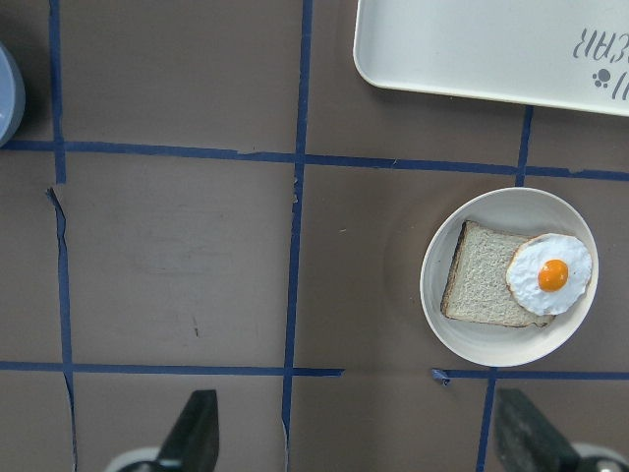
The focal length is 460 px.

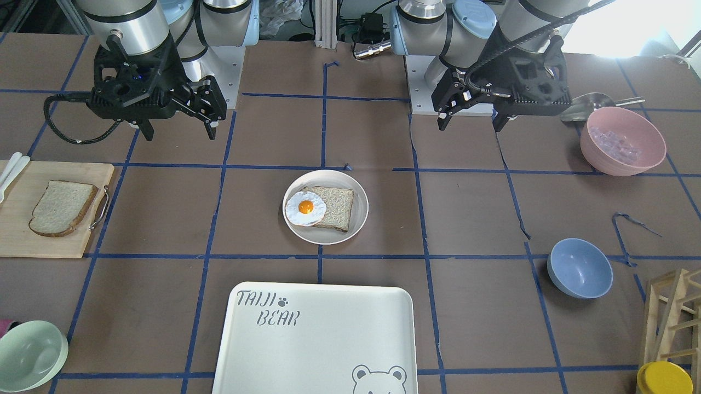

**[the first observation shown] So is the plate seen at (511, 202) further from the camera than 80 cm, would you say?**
no

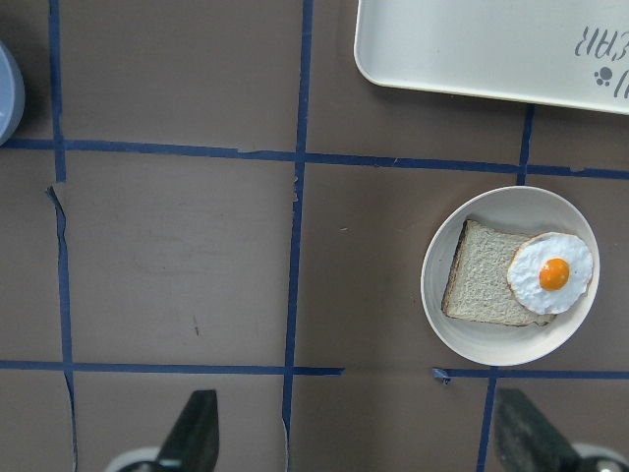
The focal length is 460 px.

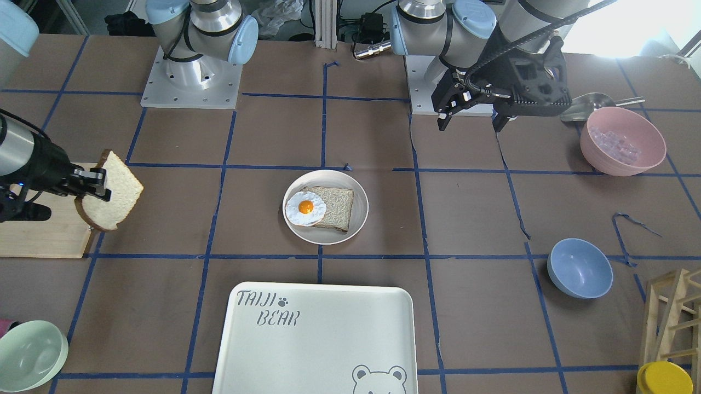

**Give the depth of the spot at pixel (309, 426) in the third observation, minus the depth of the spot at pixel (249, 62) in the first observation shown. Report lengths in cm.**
7.6 cm

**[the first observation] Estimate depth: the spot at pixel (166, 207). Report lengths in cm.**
47.5 cm

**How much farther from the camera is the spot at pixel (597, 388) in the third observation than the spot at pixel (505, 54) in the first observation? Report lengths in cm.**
8.0 cm

